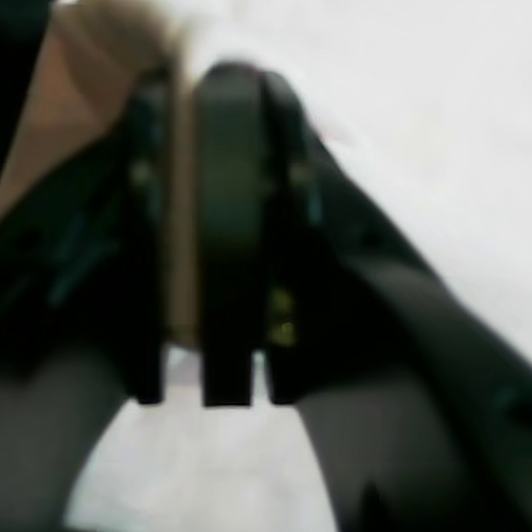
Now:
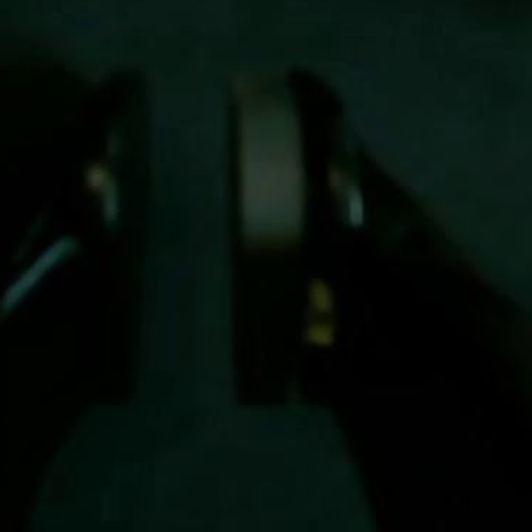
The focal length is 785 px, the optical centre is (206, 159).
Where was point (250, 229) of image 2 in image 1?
on the gripper
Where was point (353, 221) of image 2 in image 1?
on the gripper
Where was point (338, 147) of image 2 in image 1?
on the gripper
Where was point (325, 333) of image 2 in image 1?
on the gripper
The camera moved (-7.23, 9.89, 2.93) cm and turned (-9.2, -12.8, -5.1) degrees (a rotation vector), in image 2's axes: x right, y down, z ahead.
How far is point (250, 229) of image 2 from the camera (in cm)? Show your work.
In image 1: it moves with the camera, so can't triangulate
Depth by eye ≈ 9.2 cm
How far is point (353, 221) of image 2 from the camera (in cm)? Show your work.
In image 1: it moves with the camera, so can't triangulate
Depth by eye ≈ 8.3 cm
